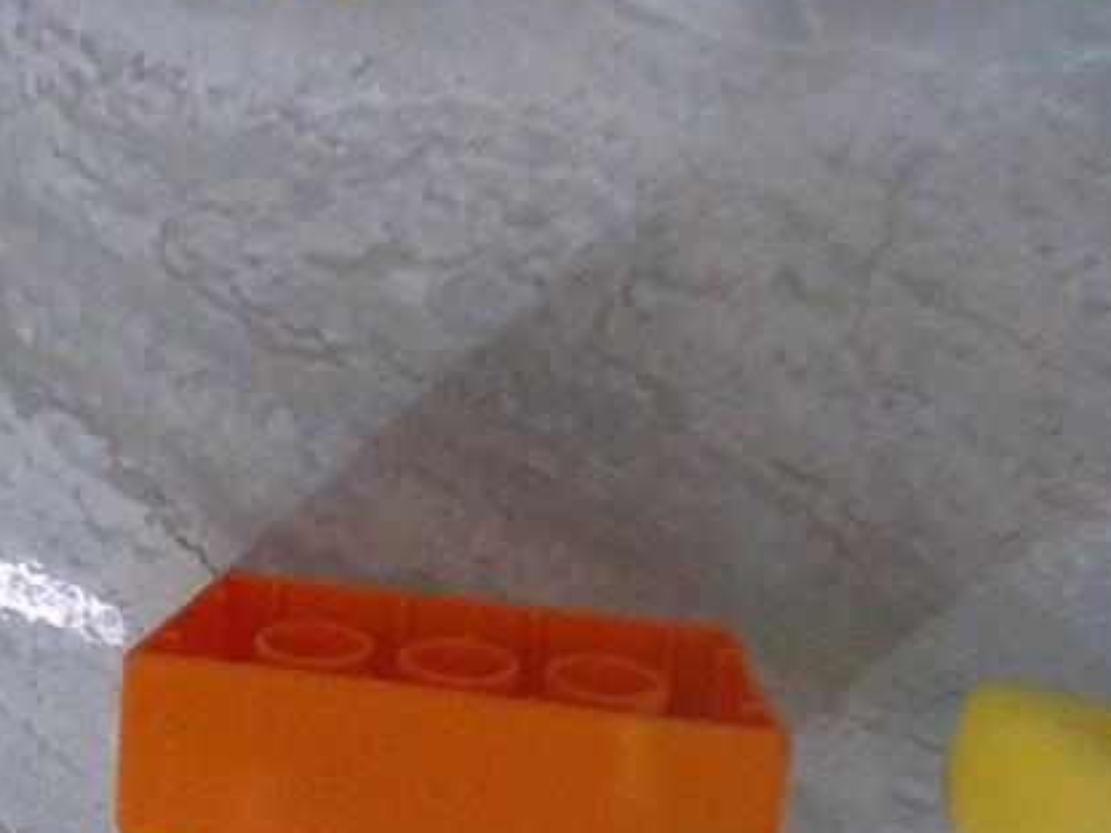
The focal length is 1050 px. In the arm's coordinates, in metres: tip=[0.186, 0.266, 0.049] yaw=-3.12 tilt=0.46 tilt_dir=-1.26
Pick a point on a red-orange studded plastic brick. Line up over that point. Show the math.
Red-orange studded plastic brick: pixel (450, 751)
Where the gripper would land: (443, 727)
Error right in the image ≈ 0.000 m
Error up in the image ≈ -0.002 m
Image right, in the arm's axes = (cos(yaw), sin(yaw)) = (cos(-3.12), sin(-3.12)) = (-1.000, -0.022)
Image up, in the arm's axes = (-sin(yaw), cos(yaw)) = (0.022, -1.000)
Move = error right × image right + error up × image up = 0.000 × (-1.000, -0.022) + (-0.002) × (0.022, -1.000) = (0.000, 0.002) m
Goal = tip + move = (0.186, 0.266) + (0.000, 0.002) = (0.186, 0.268) m
Distance to move = √(0.000² + 0.002²) = 0.002 m
Lined up before the move (within 0.02 m)? 0.002 < 0.02, so yes
